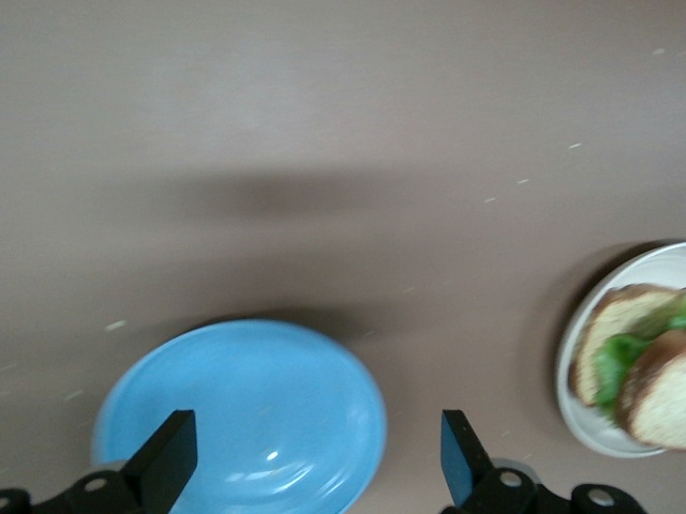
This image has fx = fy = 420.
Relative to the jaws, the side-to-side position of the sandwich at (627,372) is twenty-three centimetres to the right.
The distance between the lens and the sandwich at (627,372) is thirty-two centimetres.
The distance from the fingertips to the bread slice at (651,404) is twenty-eight centimetres.
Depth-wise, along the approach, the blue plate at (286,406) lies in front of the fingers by fifteen centimetres.
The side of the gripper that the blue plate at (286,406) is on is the left.
